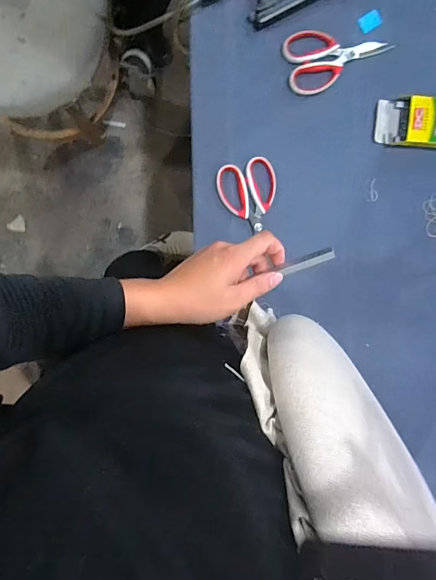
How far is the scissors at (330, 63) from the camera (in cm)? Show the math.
Edges: (296, 95), (382, 41)
Real size parallel to the image plane ≈ 17.0 cm
Size in pixels = √((382 − 296)² + (95 − 41)²) = 102 px
Focal length ≈ 380 px
Depth = focal length × real size / size in pixels = 380 × 17.0 / 102 = 63.3 cm
